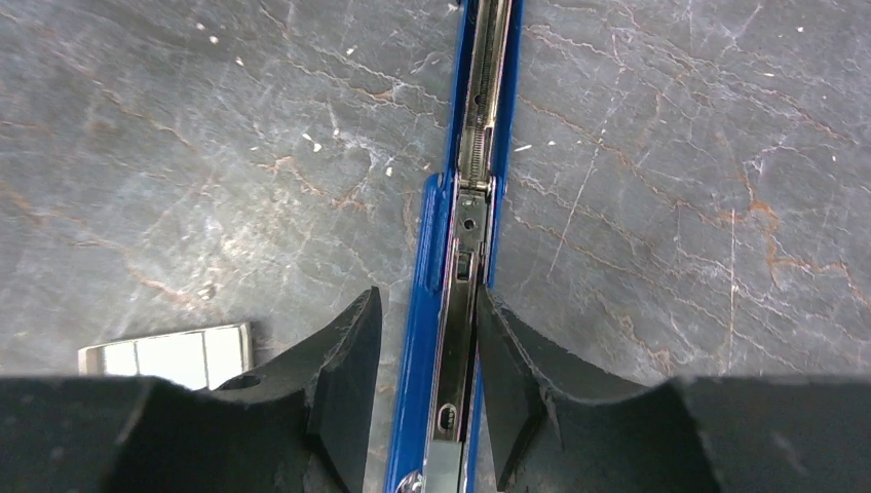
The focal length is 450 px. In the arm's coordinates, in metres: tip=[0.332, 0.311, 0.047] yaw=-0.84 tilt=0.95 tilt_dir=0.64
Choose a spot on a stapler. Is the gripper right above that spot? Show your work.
Stapler: pixel (455, 257)
Going straight down, the gripper lands at: (421, 294)
Gap right in the image ≈ 0.011 m
Gap up in the image ≈ 0.014 m
Image right, in the arm's axes = (cos(yaw), sin(yaw)) = (cos(-0.84), sin(-0.84)) = (0.667, -0.745)
Image up, in the arm's axes = (-sin(yaw), cos(yaw)) = (0.745, 0.667)
Move = gap right × image right + gap up × image up = 0.011 × (0.667, -0.745) + 0.014 × (0.745, 0.667) = (0.018, 0.001) m
Goal = tip + move = (0.332, 0.311) + (0.018, 0.001) = (0.350, 0.312) m
Distance to move = √(0.018² + 0.001²) = 0.018 m
Lined up (within 0.02 m)? 0.018 < 0.02, so yes
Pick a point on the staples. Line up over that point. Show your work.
Staples: pixel (164, 354)
Going straight down, the gripper lands at: (421, 294)
Gap right in the image ≈ -0.097 m
Gap up in the image ≈ -0.022 m
Image right, in the arm's axes = (cos(yaw), sin(yaw)) = (cos(-0.84), sin(-0.84)) = (0.667, -0.745)
Image up, in the arm's axes = (-sin(yaw), cos(yaw)) = (0.745, 0.667)
Move = gap right × image right + gap up × image up = -0.097 × (0.667, -0.745) + (-0.022) × (0.745, 0.667) = (-0.081, 0.058) m
Goal = tip + move = (0.332, 0.311) + (-0.081, 0.058) = (0.251, 0.369) m
Distance to move = √((-0.081)² + 0.058²) = 0.100 m
Lined up before the move (within 0.02 m)? 0.100 ≥ 0.02, so no
